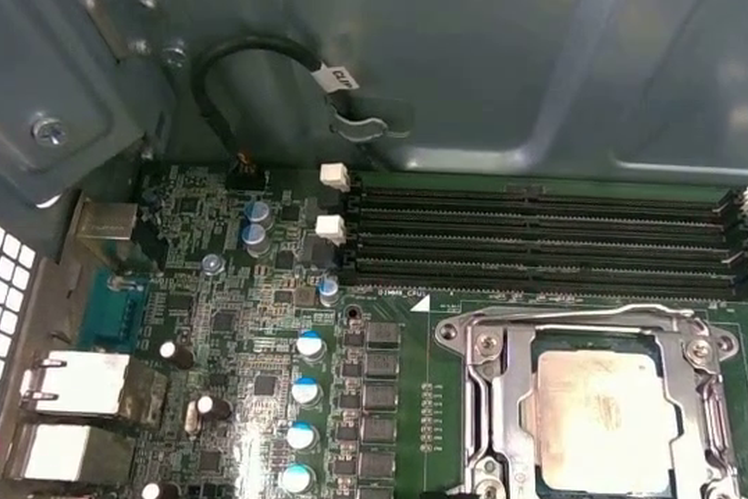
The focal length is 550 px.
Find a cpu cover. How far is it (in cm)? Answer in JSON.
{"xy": [594, 424], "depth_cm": 16.8}
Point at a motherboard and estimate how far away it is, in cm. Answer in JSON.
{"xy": [249, 384], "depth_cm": 17.7}
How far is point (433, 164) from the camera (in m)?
0.21
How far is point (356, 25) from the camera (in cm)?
15.1
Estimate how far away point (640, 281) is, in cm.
19.1
